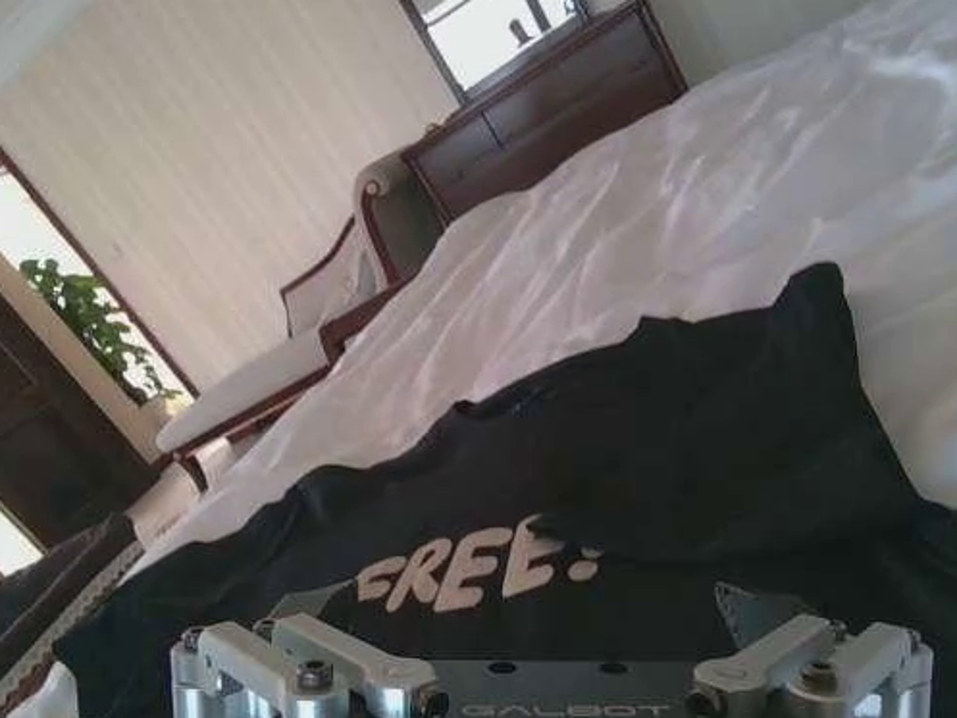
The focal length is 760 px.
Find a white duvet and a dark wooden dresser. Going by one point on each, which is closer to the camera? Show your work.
White duvet: pixel (932, 147), depth ~ 58.0 cm
Dark wooden dresser: pixel (613, 70), depth ~ 287.9 cm
Compare the depths: 58.0 < 287.9
Answer: white duvet
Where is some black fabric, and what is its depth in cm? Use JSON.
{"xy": [707, 466], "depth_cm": 36.1}
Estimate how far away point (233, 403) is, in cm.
366.3
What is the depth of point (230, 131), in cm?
375.4
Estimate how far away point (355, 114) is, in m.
3.616
